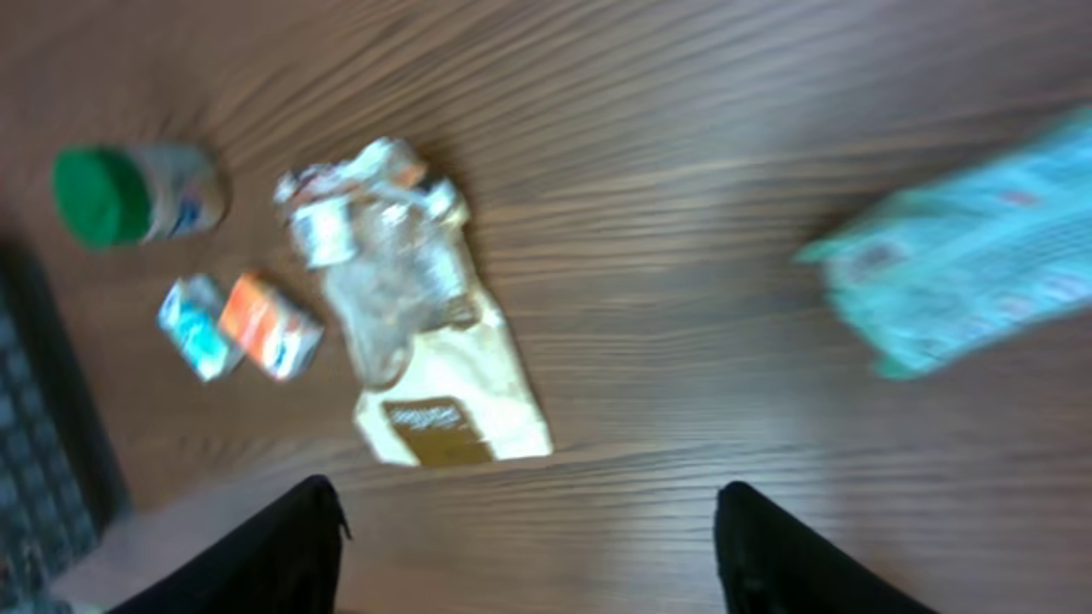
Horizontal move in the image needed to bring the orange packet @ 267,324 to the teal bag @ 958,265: right.
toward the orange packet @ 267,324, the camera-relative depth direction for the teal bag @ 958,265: farther
